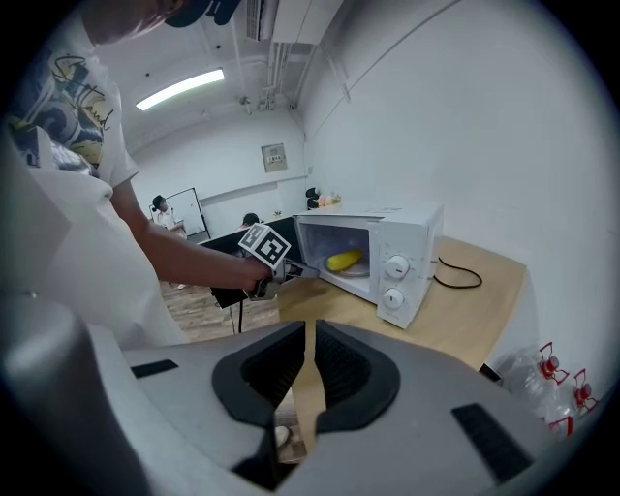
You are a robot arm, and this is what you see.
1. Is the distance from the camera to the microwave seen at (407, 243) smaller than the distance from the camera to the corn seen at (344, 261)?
Yep.
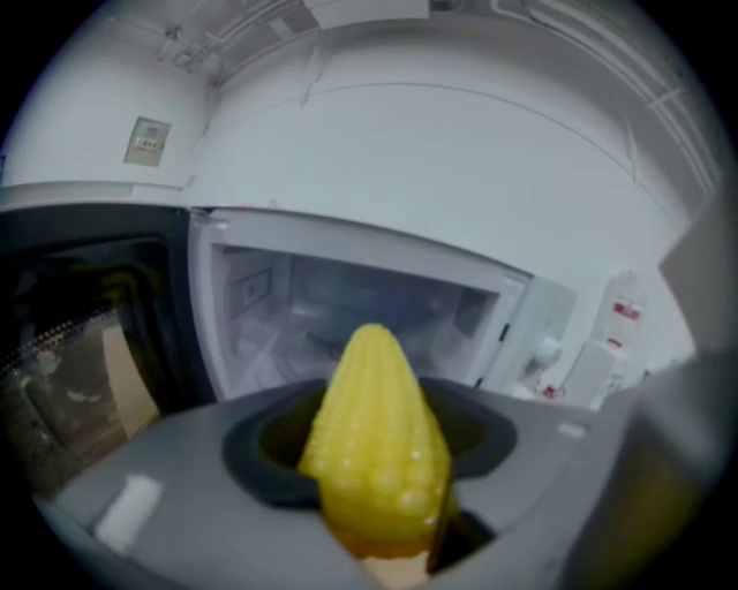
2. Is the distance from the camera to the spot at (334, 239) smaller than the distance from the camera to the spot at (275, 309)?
Yep.
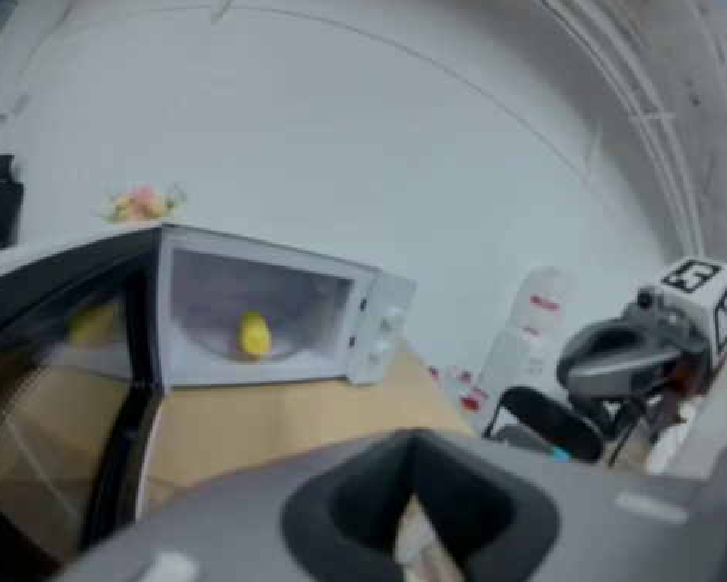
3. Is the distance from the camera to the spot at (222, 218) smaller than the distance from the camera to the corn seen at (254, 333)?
Nope.
